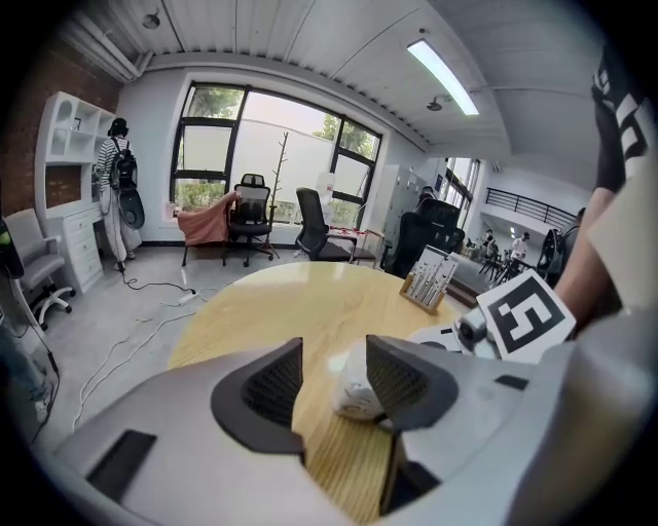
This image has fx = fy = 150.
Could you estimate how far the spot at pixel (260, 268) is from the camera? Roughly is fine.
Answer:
I'd say 179 cm.
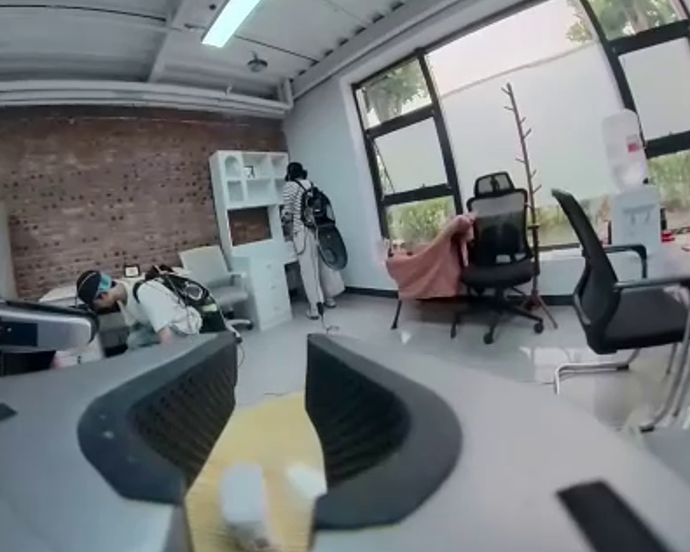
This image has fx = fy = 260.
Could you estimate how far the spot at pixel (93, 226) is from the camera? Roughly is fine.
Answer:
I'd say 173 cm.
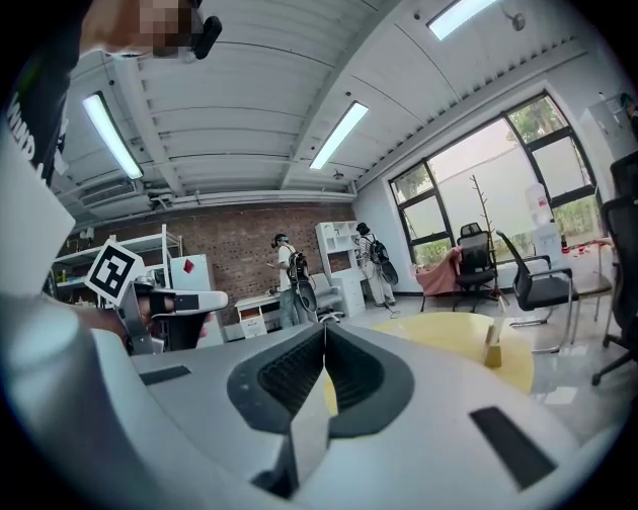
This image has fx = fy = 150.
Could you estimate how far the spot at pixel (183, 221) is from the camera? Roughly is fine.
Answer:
I'd say 232 cm.
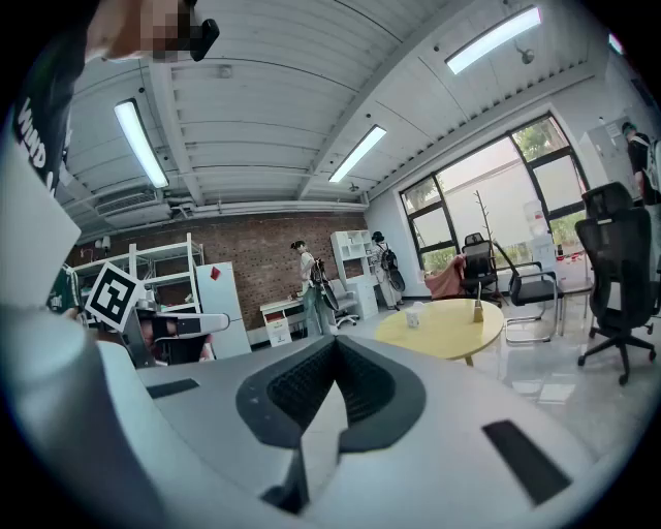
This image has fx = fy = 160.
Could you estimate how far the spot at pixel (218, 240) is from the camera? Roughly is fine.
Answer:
I'd say 256 cm.
